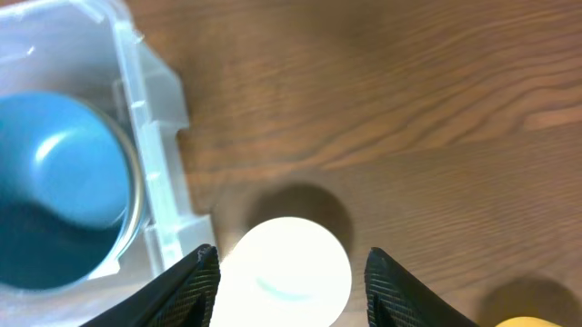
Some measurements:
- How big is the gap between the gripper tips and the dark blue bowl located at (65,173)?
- 309 millimetres.
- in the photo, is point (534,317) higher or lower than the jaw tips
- Lower.
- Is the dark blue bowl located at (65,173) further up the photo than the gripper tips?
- Yes.
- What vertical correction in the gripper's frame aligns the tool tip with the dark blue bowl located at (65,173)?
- Down by 65 millimetres.
